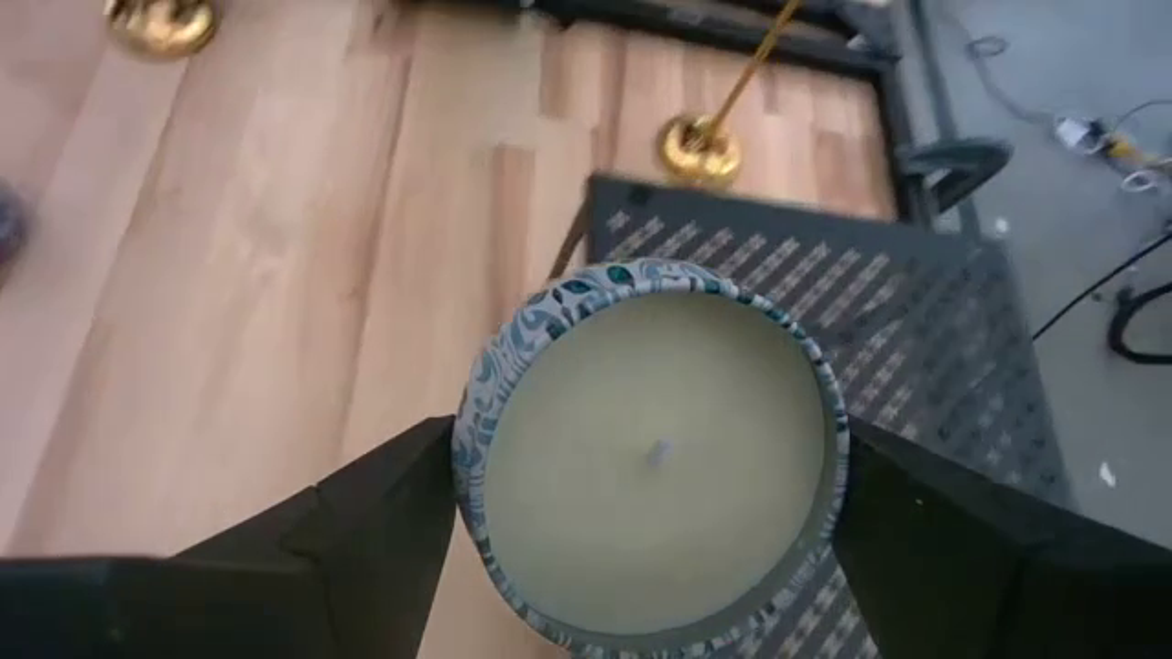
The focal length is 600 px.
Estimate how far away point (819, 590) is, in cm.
21.6
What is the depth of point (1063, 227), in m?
1.784
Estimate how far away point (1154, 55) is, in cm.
220.4
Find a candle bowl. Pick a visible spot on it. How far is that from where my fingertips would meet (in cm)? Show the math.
Where the fingertips would meet: pixel (637, 434), depth ≈ 10.9 cm
Candle bowl: pixel (652, 438), depth ≈ 9.3 cm
Forward = object depth - fingertip depth = 9.3 - 10.9 = -1.6 cm
Right of the fingertips ≈ 0.1 cm
Down from the fingertips ≈ -0.2 cm
Total distance = √(forward² + right² + down²) = √((-1.6)² + 0.1² + (-0.2)²) = 1.6 cm
